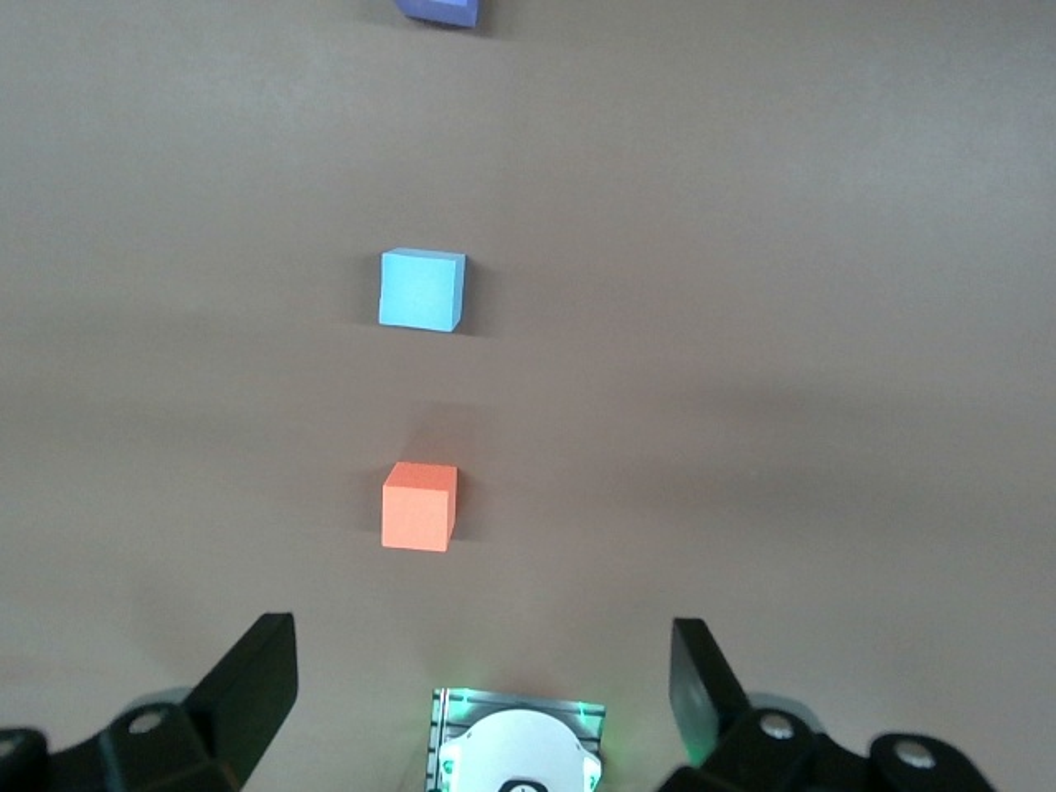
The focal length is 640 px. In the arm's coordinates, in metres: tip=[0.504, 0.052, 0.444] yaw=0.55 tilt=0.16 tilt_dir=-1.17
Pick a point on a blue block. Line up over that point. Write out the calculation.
Blue block: pixel (424, 289)
Going straight down, the gripper lands at: (527, 332)
Offset right in the picture ≈ -0.082 m
Offset up in the picture ≈ 0.047 m
Picture right, in the arm's axes = (cos(yaw), sin(yaw)) = (cos(0.55), sin(0.55)) = (0.853, 0.523)
Picture up, in the arm's axes = (-sin(yaw), cos(yaw)) = (-0.523, 0.853)
Move = offset right * picture right + offset up * picture up = -0.082 * (0.853, 0.523) + 0.047 * (-0.523, 0.853) = (-0.095, -0.003) m
Target = tip + move = (0.504, 0.052) + (-0.095, -0.003) = (0.409, 0.049) m
Distance to move = sqrt((-0.095)^2 + (-0.003)^2) = 0.095 m
Lined up before the move (within 0.02 m)? 0.095 >= 0.02, so no
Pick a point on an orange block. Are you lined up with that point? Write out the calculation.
Orange block: pixel (416, 505)
Going straight down, the gripper lands at: (527, 332)
Offset right in the picture ≈ -0.101 m
Offset up in the picture ≈ -0.150 m
Picture right, in the arm's axes = (cos(yaw), sin(yaw)) = (cos(0.55), sin(0.55)) = (0.853, 0.523)
Picture up, in the arm's axes = (-sin(yaw), cos(yaw)) = (-0.523, 0.853)
Move = offset right * picture right + offset up * picture up = -0.101 * (0.853, 0.523) + (-0.150) * (-0.523, 0.853) = (-0.008, -0.181) m
Target = tip + move = (0.504, 0.052) + (-0.008, -0.181) = (0.496, -0.129) m
Distance to move = sqrt((-0.008)^2 + (-0.181)^2) = 0.181 m
Lined up (within 0.02 m)? 0.181 >= 0.02, so no
